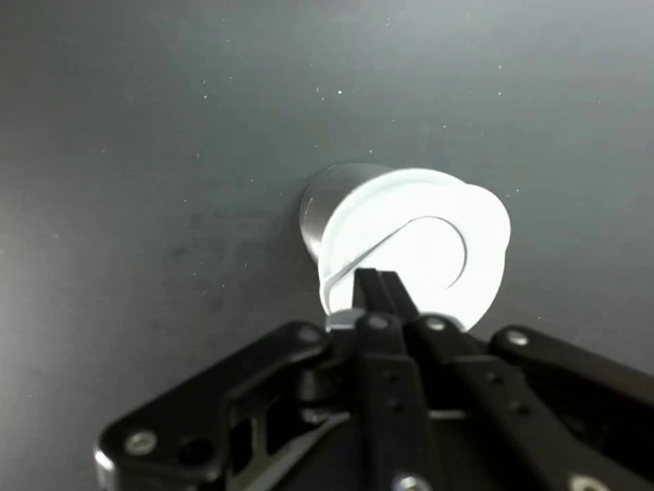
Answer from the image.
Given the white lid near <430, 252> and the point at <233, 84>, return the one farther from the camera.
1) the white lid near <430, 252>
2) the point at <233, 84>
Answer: 2
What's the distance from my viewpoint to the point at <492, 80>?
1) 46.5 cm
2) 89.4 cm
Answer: 1
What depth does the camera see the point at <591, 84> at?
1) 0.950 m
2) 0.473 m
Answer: 2
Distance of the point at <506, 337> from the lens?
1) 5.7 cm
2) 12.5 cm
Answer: 2
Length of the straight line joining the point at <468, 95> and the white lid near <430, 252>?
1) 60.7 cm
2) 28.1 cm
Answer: 2
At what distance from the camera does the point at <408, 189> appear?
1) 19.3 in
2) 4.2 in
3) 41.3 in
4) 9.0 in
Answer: 4
